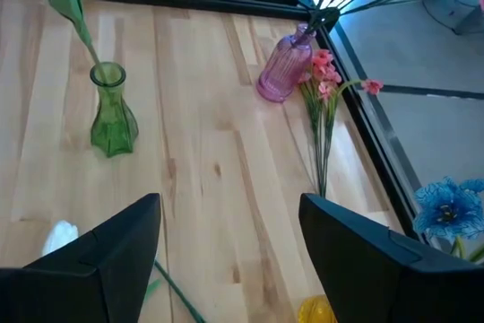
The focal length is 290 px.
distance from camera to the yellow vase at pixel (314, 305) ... 33.8 centimetres
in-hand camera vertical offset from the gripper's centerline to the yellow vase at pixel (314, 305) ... 22.4 centimetres down
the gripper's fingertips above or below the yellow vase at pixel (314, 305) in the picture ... above
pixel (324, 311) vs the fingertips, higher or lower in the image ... lower
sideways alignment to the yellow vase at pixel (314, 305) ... 11.1 centimetres to the right
